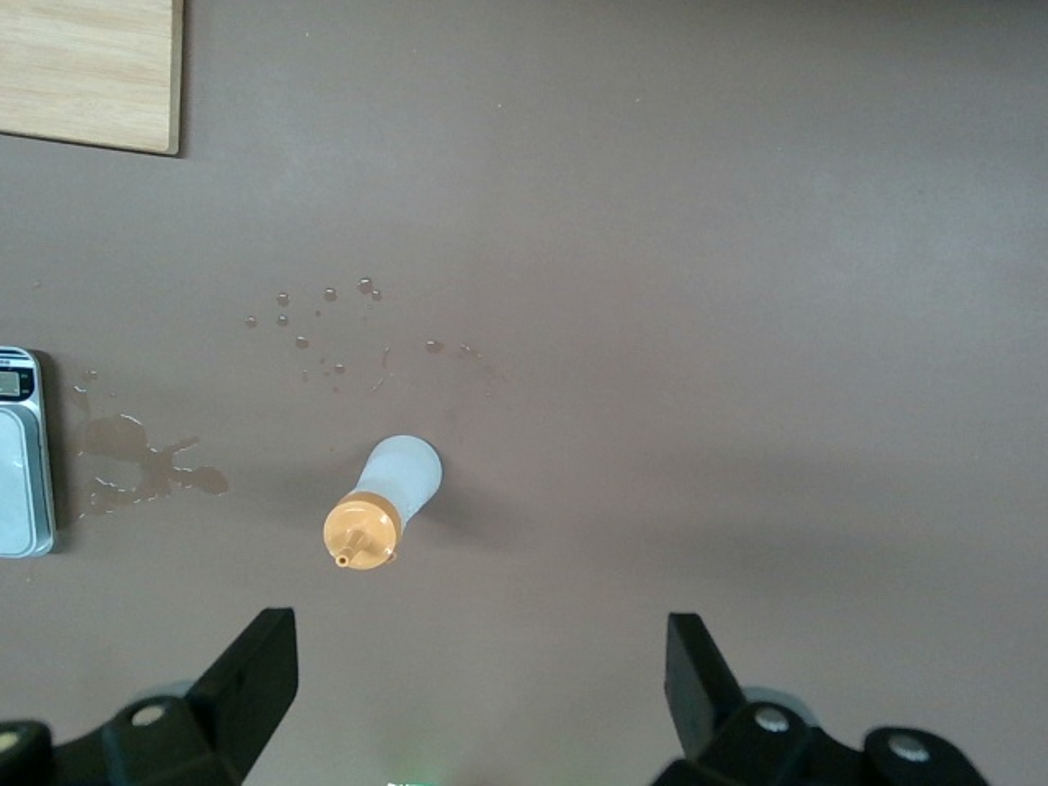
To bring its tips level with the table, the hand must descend 43.6 cm.
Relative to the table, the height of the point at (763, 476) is 0.0 cm.
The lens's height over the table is 58.6 cm.
